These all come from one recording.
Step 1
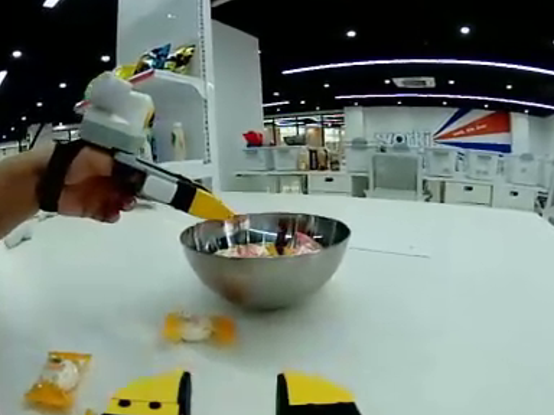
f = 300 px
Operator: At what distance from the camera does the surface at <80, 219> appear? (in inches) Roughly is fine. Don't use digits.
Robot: Thirty-seven inches
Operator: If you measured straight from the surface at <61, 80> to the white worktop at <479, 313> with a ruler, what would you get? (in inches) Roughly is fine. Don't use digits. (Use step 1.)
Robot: Two hundred thirty-eight inches
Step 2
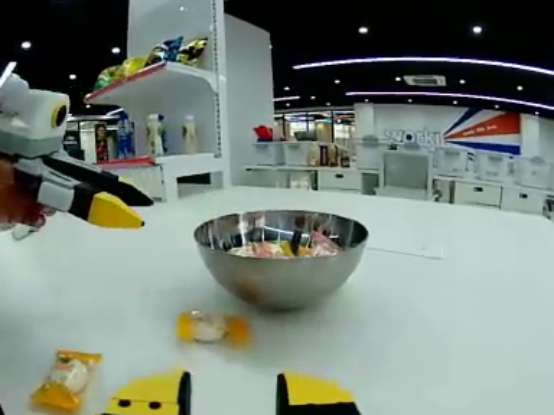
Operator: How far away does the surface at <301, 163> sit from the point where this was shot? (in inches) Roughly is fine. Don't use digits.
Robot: One hundred eleven inches
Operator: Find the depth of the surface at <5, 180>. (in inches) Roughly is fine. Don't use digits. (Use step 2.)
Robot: Eight inches
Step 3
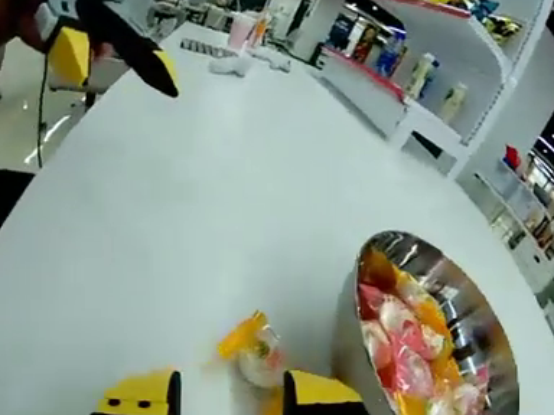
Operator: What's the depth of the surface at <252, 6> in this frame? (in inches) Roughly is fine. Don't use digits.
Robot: Two hundred twenty-eight inches
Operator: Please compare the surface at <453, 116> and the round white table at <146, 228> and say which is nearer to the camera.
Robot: The round white table at <146, 228>
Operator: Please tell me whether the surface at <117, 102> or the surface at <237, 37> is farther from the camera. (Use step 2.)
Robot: The surface at <237, 37>
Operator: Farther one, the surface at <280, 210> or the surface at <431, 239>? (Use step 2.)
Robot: The surface at <431, 239>
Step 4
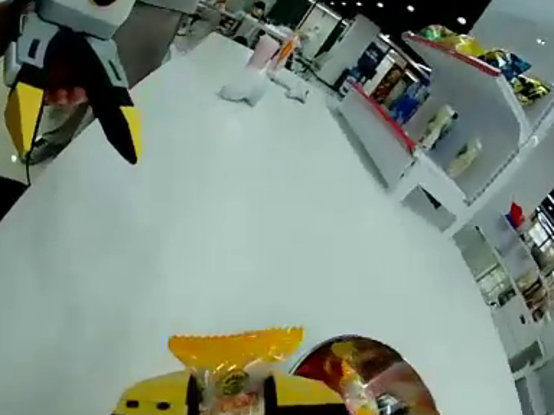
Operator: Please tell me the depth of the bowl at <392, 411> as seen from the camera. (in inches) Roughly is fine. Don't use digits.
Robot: Eight inches
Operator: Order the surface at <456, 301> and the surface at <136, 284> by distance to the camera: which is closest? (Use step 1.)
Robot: The surface at <456, 301>
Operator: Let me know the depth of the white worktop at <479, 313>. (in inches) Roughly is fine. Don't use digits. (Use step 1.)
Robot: Twelve inches
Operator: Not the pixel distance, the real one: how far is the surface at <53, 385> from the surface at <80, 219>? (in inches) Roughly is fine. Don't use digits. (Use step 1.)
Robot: Thirty-seven inches
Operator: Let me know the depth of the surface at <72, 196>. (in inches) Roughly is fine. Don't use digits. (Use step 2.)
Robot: Nine inches
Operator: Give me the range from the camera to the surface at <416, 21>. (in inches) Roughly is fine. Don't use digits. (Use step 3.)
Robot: Forty inches
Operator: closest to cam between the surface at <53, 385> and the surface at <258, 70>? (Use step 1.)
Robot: The surface at <53, 385>
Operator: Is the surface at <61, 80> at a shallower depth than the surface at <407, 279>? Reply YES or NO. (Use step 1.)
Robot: NO
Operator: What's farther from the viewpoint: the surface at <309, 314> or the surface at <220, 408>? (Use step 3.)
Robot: The surface at <309, 314>
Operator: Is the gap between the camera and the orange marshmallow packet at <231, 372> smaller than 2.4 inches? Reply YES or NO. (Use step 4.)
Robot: NO
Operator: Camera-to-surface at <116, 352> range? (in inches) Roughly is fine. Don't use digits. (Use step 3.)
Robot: Six inches
